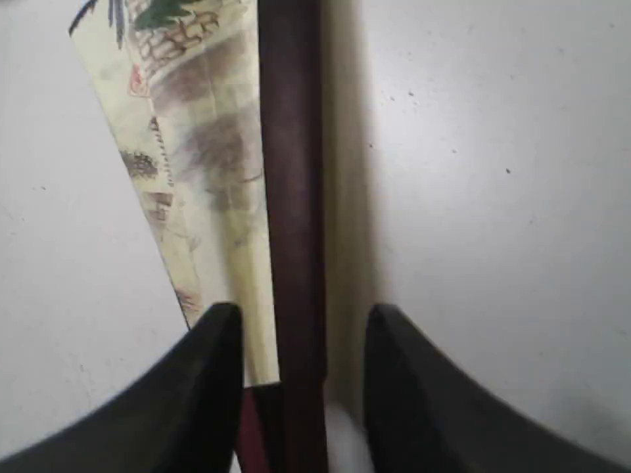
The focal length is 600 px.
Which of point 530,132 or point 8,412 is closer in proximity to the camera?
point 530,132

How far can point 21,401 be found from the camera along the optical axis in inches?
10.80

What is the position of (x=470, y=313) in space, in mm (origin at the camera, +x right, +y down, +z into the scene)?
(39, 19, 154)

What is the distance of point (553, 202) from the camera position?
144 millimetres

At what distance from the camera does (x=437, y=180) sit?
0.16m

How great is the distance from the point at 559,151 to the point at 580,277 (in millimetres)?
30

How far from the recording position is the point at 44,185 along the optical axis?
284 mm

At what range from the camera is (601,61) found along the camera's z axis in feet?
0.46

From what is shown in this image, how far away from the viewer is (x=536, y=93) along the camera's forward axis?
14.8 cm

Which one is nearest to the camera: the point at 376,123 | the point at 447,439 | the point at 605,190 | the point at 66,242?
the point at 447,439

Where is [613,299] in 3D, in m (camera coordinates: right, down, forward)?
(0.066, 0.014, 0.135)

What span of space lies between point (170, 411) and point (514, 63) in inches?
4.87

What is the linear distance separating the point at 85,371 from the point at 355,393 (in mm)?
132

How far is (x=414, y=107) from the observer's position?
16.8 centimetres

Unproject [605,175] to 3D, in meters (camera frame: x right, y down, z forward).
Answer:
(0.066, -0.014, 0.137)

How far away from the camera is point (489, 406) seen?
0.259 ft

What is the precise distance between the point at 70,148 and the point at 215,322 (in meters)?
0.20

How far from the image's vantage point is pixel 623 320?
0.439 ft

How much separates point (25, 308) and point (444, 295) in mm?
212

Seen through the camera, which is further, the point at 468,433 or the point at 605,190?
the point at 605,190

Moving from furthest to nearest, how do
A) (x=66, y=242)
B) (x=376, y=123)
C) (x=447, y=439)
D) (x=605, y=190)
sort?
(x=66, y=242) → (x=376, y=123) → (x=605, y=190) → (x=447, y=439)

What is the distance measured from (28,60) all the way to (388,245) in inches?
9.46

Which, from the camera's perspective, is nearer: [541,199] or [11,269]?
[541,199]
